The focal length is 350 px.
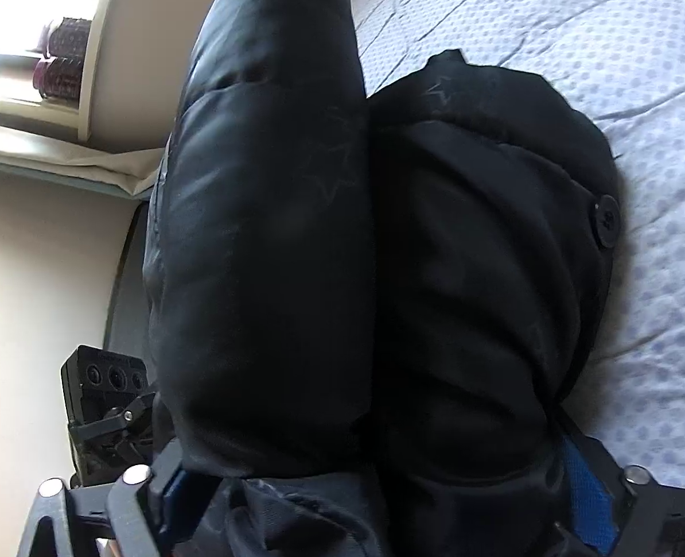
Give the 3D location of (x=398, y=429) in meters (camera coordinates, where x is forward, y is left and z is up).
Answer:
(0.078, -0.013, -0.036)

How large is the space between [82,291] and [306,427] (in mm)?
1327

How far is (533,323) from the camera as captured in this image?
0.076 meters

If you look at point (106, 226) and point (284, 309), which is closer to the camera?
point (284, 309)

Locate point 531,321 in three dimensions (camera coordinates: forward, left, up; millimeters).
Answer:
(76, -45, -10)

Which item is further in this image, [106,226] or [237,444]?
[106,226]

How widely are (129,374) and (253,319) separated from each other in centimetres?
27.7

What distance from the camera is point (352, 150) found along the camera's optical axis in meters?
0.082

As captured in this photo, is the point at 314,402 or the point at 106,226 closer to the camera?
the point at 314,402

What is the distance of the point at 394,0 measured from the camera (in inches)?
10.97

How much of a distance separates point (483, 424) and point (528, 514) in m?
0.029

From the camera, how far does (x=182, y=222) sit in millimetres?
76

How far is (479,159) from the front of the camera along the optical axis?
0.081 meters

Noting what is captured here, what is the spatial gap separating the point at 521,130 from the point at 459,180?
0.028 m

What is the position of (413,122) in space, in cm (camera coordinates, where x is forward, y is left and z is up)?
(8.8, -1.8, 4.3)

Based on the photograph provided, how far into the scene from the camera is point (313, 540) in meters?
0.061

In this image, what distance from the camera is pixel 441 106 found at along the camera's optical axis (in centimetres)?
8.5

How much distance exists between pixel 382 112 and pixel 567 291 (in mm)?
70

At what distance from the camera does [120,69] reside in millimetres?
718

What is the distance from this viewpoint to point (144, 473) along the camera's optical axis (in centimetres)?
7.6

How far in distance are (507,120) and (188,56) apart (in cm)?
98.6
